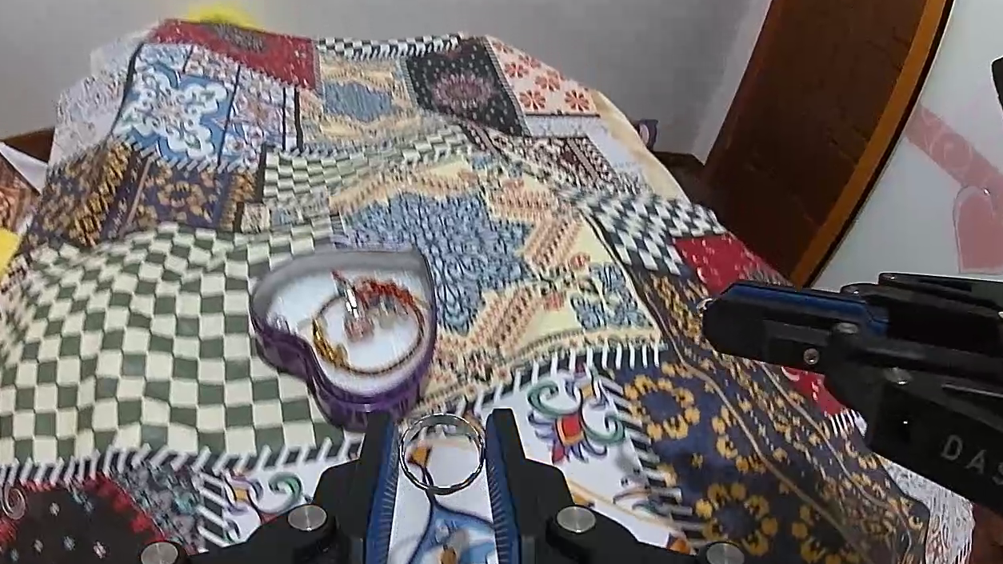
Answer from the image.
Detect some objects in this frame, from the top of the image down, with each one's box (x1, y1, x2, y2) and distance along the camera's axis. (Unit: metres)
1. yellow cloth: [185, 2, 262, 30], 1.058 m
2. purple heart-shaped box: [249, 249, 437, 430], 0.256 m
3. gold bangle: [311, 293, 426, 377], 0.238 m

